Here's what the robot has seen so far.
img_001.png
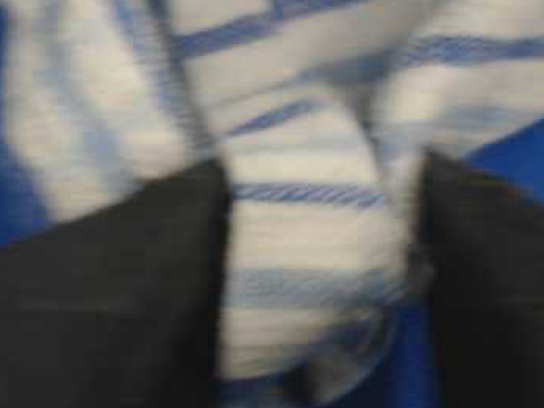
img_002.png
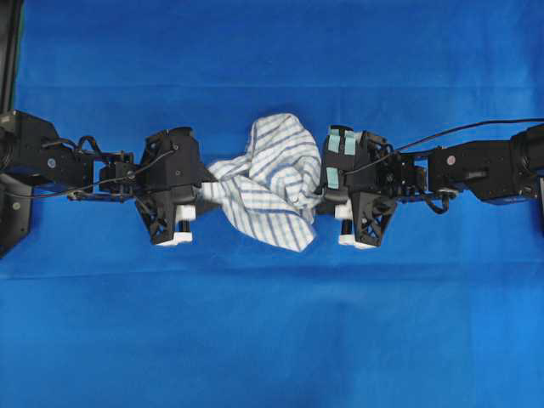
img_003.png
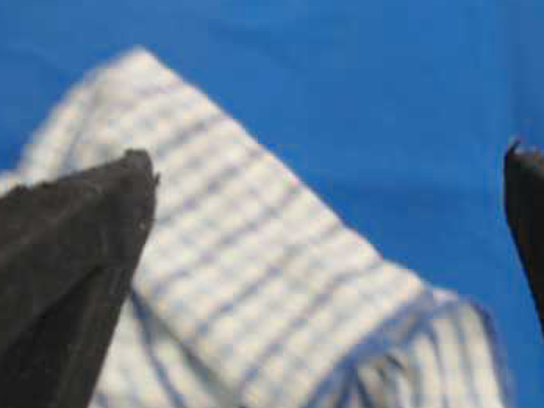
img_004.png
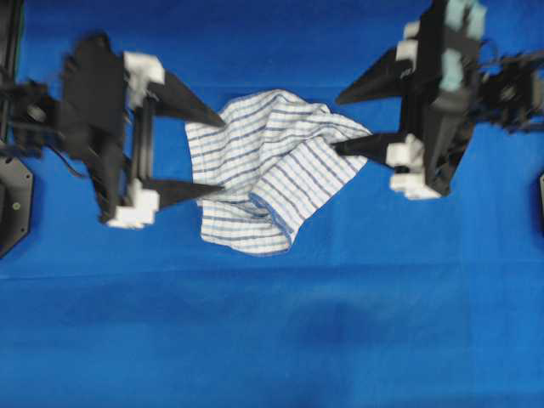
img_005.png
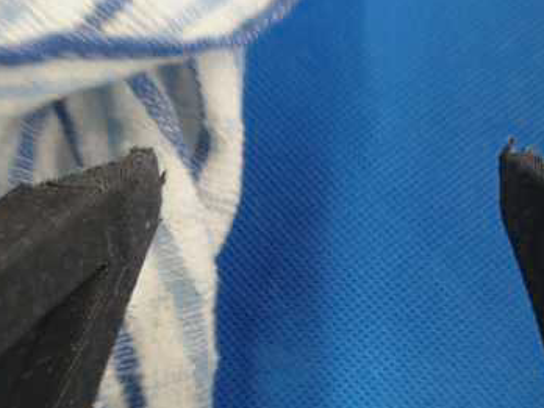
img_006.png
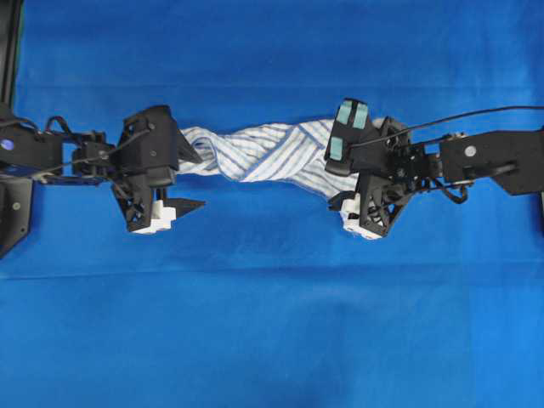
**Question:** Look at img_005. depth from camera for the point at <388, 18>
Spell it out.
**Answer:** two hundred thirteen millimetres

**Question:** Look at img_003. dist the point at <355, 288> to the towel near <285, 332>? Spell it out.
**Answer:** thirty-seven millimetres

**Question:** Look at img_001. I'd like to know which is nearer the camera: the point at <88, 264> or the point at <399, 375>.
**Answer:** the point at <88, 264>

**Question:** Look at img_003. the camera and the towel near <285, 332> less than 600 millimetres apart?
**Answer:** yes

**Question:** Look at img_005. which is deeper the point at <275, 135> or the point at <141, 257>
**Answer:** the point at <275, 135>

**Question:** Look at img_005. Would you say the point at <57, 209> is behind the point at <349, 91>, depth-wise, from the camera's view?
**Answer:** no

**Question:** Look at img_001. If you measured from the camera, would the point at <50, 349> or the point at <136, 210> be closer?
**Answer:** the point at <50, 349>

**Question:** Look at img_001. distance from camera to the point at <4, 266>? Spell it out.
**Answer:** one hundred ten millimetres

